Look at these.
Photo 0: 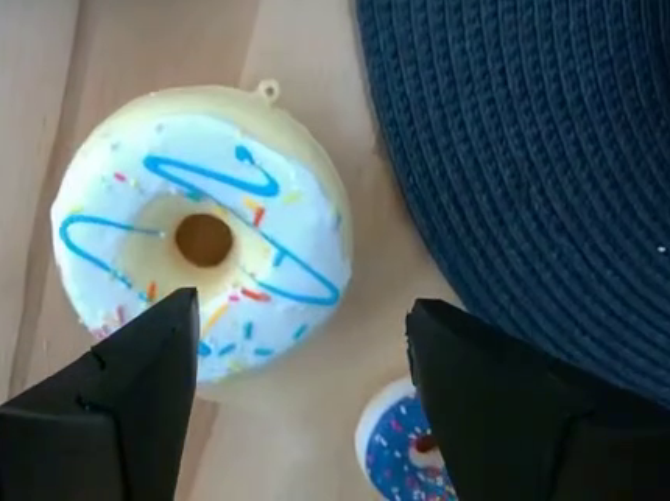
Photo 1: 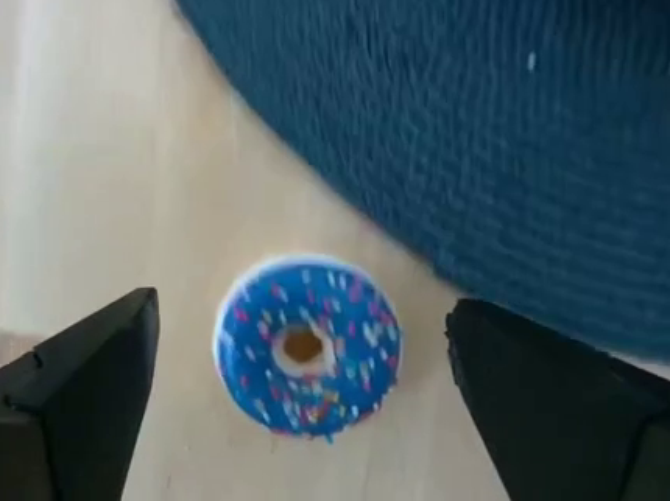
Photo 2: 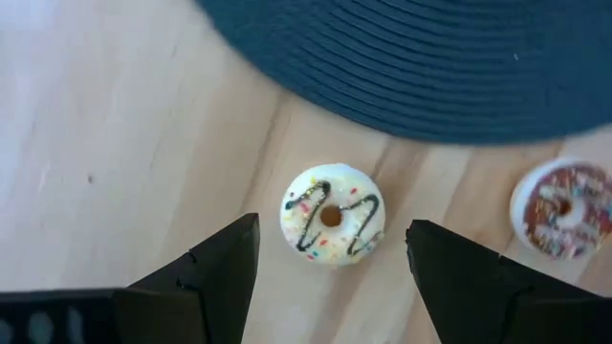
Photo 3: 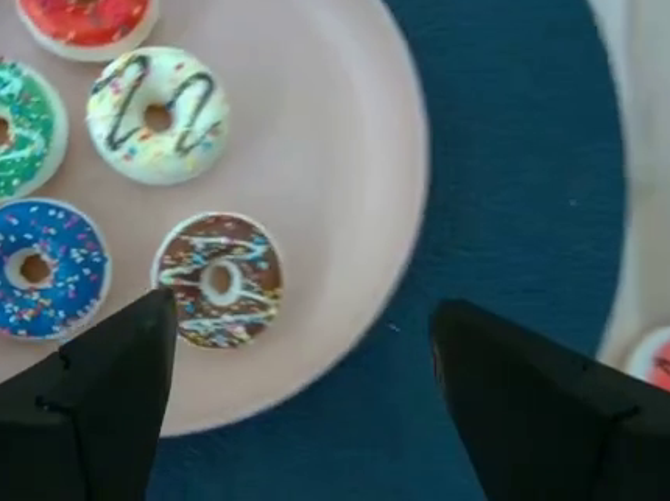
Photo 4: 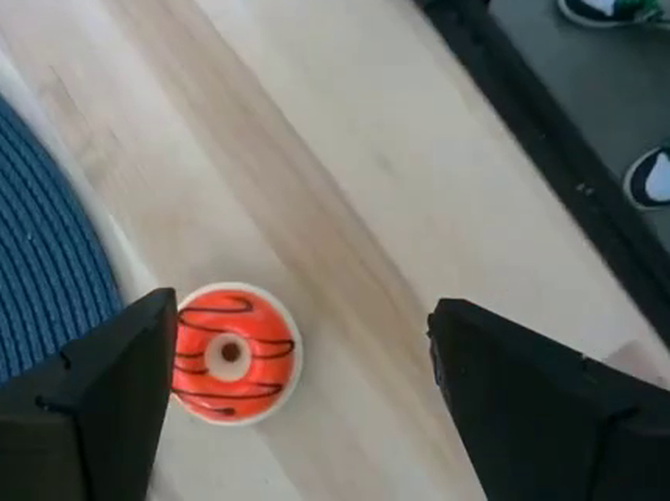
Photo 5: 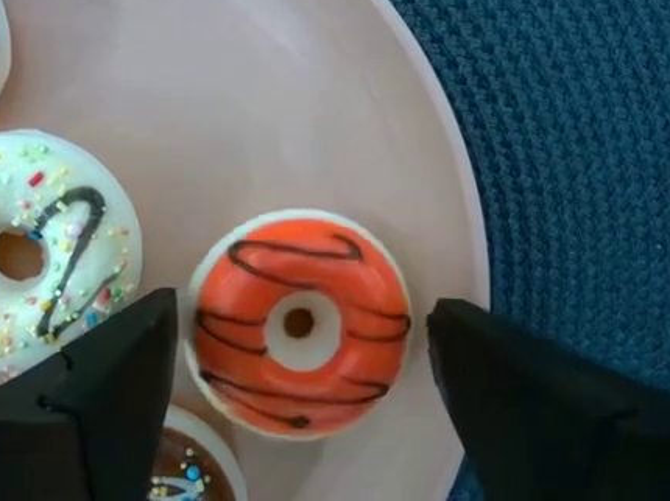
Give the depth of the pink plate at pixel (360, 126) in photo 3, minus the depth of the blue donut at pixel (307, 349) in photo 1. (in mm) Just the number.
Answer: 62
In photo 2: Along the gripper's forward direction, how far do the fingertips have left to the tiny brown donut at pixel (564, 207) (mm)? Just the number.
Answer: 39
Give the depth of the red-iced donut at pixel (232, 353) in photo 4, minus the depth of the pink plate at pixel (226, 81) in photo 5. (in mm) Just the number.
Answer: 58
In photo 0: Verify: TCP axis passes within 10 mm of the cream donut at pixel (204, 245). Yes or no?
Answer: no
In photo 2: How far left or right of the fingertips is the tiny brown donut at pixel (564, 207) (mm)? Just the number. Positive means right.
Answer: 115
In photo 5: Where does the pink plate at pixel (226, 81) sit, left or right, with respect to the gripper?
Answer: left
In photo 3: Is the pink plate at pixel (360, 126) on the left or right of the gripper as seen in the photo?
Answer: right
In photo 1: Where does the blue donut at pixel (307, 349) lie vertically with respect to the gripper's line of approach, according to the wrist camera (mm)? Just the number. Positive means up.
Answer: -19
